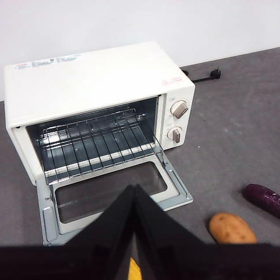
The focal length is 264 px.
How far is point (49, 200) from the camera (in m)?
0.517
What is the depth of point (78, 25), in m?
0.742
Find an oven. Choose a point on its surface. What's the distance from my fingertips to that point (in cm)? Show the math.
Where the fingertips would meet: pixel (135, 204), depth ≈ 12.3 cm
Oven: pixel (93, 70), depth ≈ 56.2 cm
Forward = object depth - fingertip depth = 56.2 - 12.3 = 43.9 cm
Right of the fingertips ≈ -8.5 cm
Down from the fingertips ≈ -17.8 cm
Total distance = √(forward² + right² + down²) = √(43.9² + (-8.5)² + (-17.8)²) = 48.1 cm
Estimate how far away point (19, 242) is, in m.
0.510
